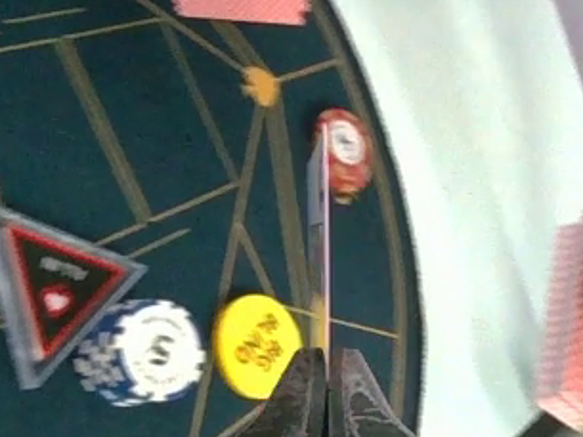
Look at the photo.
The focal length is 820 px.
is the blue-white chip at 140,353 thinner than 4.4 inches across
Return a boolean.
True

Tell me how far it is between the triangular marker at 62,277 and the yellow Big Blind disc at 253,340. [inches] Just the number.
4.0

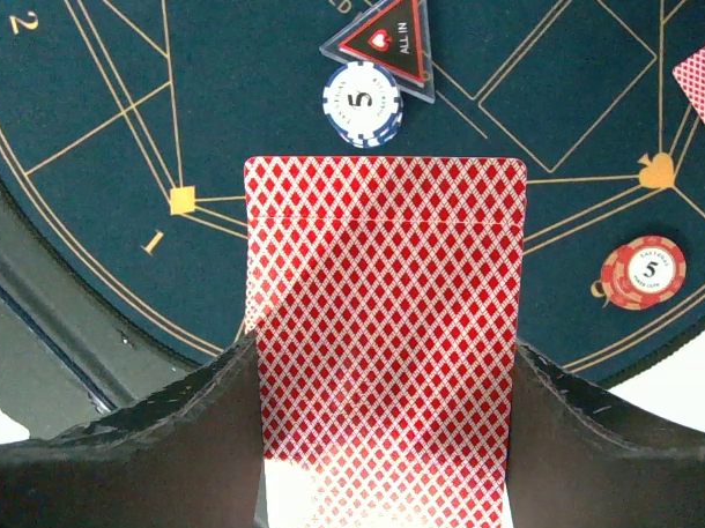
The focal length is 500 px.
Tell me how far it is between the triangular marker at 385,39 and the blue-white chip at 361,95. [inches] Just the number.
1.7

